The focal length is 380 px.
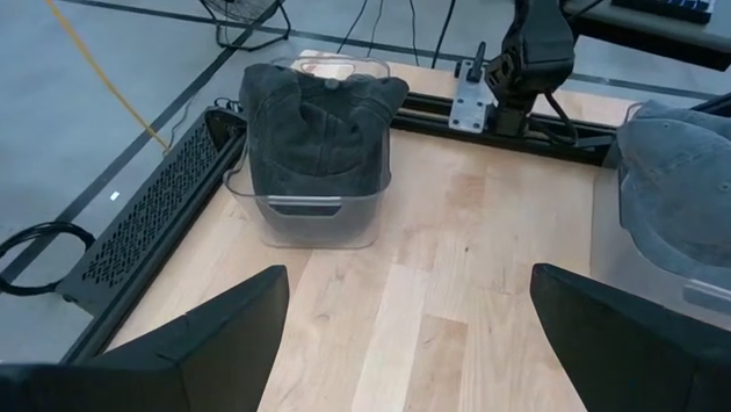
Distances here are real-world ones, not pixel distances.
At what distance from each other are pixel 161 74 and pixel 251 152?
89.56 inches

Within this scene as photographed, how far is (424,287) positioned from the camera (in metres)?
0.418

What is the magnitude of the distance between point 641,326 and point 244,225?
0.453 m

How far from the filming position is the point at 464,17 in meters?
2.669

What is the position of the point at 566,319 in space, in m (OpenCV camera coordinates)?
(0.048, 0.027, 0.088)

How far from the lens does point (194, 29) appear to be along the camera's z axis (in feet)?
8.618

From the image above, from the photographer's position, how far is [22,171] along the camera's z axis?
5.823 feet

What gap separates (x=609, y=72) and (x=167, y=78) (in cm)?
265.6

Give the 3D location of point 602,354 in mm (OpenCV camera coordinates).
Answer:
(50, 31, 77)

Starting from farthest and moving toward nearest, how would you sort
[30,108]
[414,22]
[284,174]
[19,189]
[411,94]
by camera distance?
[414,22]
[30,108]
[19,189]
[411,94]
[284,174]

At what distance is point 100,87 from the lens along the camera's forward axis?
86.73 inches

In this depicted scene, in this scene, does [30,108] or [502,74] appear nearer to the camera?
[502,74]

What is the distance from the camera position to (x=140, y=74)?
89.82 inches

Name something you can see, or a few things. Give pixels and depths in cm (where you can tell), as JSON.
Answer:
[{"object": "dark hat", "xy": [316, 120], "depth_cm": 41.8}, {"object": "clear bin", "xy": [312, 218]}]

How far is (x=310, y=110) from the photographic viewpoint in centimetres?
42.0

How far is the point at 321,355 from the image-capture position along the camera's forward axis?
37.2 centimetres

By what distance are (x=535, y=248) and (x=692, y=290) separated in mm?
156

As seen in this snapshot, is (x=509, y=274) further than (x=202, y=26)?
No
